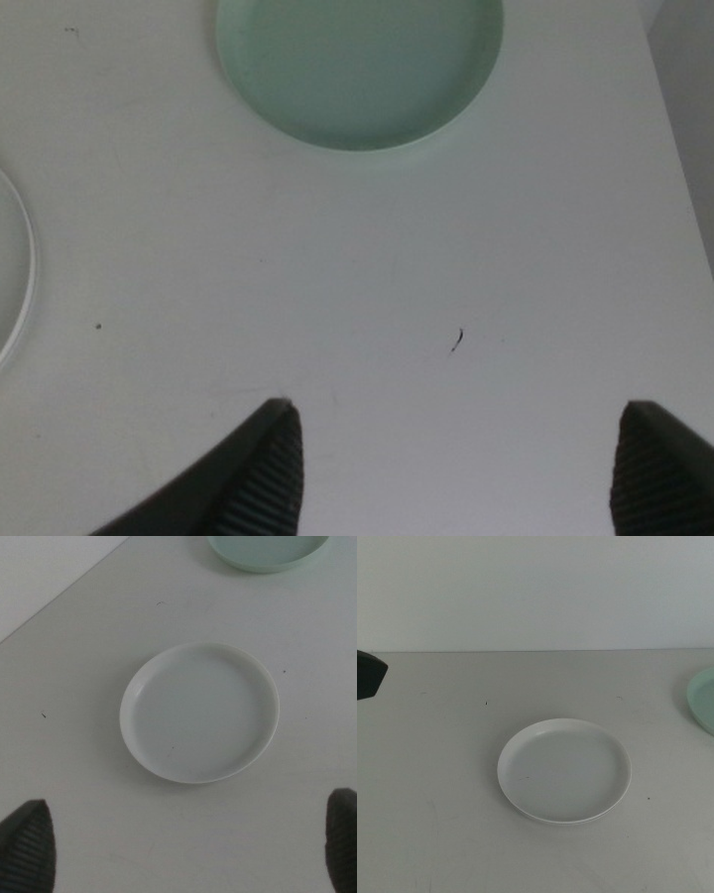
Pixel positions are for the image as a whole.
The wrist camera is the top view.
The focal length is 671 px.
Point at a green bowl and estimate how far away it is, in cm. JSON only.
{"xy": [357, 61], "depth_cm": 45.7}
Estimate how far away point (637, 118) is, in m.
0.440
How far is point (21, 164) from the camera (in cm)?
44.0
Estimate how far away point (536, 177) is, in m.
0.429
